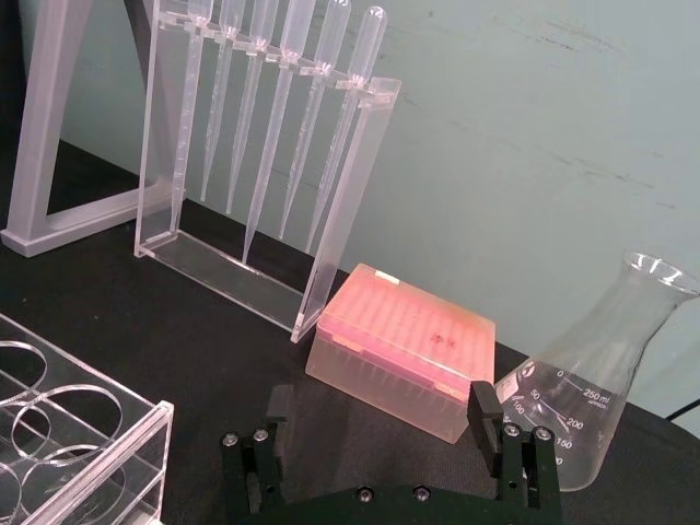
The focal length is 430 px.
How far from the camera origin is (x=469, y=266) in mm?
713

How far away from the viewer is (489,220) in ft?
2.186

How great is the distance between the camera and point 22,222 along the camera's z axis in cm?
30.0

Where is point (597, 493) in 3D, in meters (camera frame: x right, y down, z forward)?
(0.164, 0.152, 0.282)

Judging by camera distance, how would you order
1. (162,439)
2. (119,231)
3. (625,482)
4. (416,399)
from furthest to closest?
(119,231) > (625,482) > (416,399) > (162,439)

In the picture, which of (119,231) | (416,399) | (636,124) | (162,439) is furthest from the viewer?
(636,124)

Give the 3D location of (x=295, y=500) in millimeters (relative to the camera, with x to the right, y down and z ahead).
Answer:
(-27, 120, 217)

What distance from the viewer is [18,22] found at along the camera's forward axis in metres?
0.731

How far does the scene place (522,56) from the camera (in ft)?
1.828

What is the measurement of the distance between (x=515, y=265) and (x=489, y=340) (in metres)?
0.423

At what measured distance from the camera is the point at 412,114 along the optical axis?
0.639 meters

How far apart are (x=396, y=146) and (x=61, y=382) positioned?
587 millimetres

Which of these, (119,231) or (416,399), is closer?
(416,399)

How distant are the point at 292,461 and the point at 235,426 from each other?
0.123 feet

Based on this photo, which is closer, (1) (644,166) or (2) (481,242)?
(1) (644,166)

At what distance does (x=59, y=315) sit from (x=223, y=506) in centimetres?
16.4

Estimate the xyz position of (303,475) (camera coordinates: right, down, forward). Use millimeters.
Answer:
(-25, 114, 230)

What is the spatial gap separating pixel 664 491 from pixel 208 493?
1.017 ft

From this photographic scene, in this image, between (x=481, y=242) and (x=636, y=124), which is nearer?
(x=636, y=124)

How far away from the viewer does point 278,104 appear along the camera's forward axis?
0.906ft

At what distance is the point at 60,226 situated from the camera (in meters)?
0.323

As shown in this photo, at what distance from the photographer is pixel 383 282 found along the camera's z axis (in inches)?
12.94

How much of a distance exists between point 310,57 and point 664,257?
0.588 m
